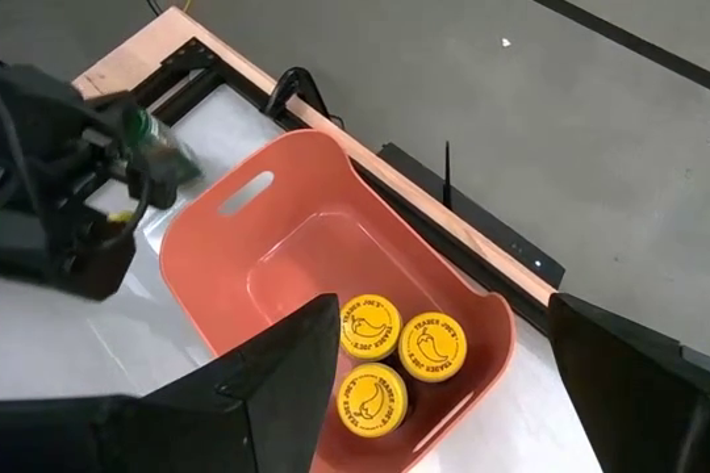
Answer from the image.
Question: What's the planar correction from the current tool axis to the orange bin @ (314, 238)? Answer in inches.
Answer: The alignment correction needed for the orange bin @ (314, 238) in the end effector's frame is 4.4in to the left and 4.4in down.

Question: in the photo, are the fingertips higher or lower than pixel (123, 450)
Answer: The fingertips are higher in the photo.

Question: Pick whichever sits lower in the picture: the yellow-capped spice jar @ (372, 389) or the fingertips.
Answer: In the picture, the yellow-capped spice jar @ (372, 389) appears lower than the fingertips.

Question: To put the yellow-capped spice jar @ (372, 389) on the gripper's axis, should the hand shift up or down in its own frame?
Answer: To aim directly at the yellow-capped spice jar @ (372, 389), the end effector must shift, in its own frame, down.

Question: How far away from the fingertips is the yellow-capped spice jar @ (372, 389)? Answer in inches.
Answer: The yellow-capped spice jar @ (372, 389) is located 8.4in from the end effector's fingertips.

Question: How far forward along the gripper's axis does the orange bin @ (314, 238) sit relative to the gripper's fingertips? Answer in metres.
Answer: Ignoring sideways offset, the orange bin @ (314, 238) is ahead of the fingertips along the gripper's pointing direction by 0.346m.

